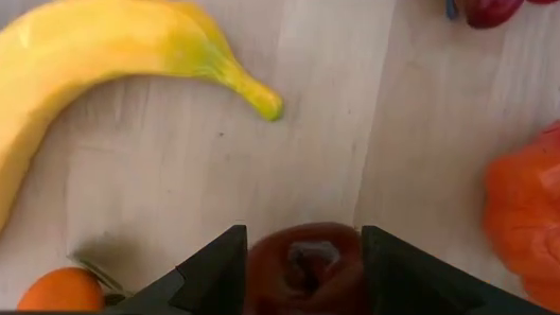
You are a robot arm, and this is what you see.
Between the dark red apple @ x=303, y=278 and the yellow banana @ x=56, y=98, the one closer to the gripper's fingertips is the dark red apple.
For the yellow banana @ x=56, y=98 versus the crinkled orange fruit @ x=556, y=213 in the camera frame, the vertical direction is up.
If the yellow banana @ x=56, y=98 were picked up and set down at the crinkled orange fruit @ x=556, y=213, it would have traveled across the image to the right.
